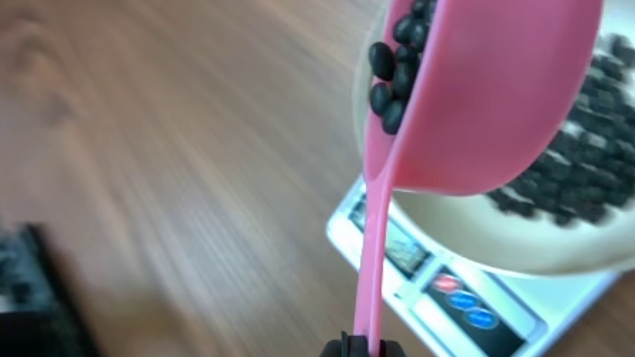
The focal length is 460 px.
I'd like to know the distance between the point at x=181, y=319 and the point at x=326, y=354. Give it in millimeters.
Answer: 367
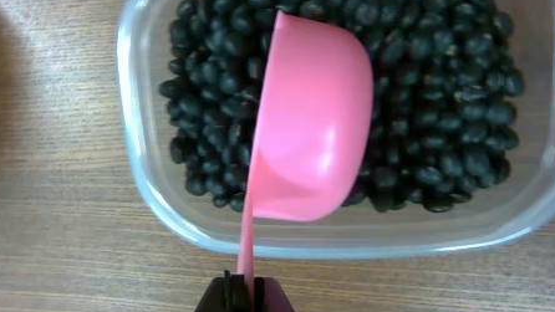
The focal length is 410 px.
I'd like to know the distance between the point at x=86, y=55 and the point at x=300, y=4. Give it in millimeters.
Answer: 133
